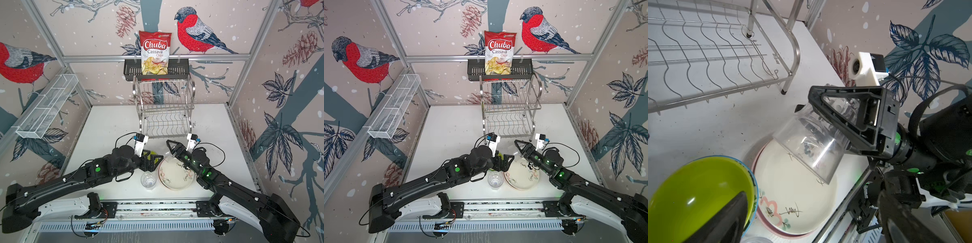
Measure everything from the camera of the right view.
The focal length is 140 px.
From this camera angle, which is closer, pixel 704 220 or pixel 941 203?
pixel 704 220

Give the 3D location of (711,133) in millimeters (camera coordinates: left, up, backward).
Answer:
(212, -23, -299)

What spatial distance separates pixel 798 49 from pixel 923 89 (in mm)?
489

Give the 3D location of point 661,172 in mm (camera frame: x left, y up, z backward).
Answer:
(252, -81, -238)

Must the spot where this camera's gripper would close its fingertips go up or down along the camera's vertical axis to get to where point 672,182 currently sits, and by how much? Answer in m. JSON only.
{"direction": "down", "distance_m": 0.023}

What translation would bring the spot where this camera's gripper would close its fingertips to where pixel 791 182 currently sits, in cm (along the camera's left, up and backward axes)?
(4.3, -8.1, -21.8)

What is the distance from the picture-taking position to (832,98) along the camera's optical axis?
15.6 cm

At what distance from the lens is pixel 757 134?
34.6cm

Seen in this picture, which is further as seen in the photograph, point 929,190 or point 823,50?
point 823,50

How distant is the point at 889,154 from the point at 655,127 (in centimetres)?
38.7

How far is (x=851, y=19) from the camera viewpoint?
60.6 cm

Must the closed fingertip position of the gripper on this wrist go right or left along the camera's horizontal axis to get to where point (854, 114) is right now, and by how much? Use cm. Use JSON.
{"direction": "right", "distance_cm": 5.4}

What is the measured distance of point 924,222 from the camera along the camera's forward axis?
0.502 metres

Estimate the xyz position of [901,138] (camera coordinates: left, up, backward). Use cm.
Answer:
(-12.1, -2.1, -17.8)

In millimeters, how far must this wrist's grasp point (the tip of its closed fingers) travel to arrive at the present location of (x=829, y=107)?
78

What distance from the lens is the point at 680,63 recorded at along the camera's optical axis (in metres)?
0.326

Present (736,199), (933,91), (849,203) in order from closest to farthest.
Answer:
(736,199) → (849,203) → (933,91)

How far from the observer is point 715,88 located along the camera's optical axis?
0.342m

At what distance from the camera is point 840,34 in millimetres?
666

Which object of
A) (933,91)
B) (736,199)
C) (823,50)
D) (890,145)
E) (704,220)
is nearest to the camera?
(736,199)

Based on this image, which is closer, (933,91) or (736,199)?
(736,199)

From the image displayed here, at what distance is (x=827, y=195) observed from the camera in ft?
1.089

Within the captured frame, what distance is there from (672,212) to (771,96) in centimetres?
30.3

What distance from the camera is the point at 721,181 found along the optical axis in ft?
0.711

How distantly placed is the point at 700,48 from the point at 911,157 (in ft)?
1.695

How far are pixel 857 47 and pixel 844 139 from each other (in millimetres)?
608

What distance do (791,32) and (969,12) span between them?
50.8cm
